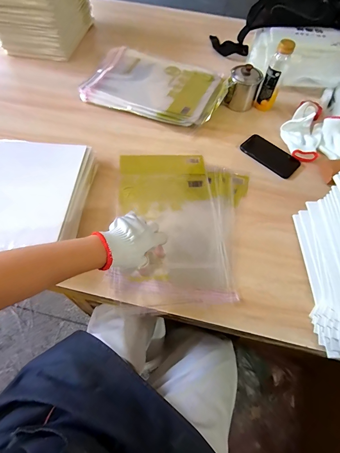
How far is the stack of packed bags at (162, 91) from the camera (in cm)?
79.8
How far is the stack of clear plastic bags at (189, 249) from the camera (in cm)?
59.2
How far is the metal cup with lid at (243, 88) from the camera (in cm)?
77.3
